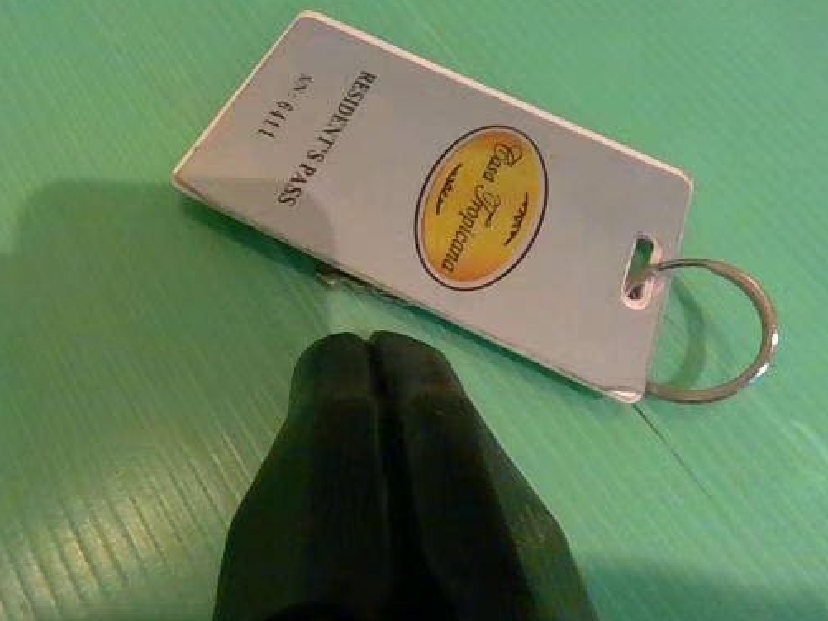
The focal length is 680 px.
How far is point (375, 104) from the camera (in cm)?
11.9
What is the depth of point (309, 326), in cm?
11.0
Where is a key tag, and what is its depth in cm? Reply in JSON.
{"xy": [447, 212], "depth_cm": 11.2}
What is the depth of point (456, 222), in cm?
11.2
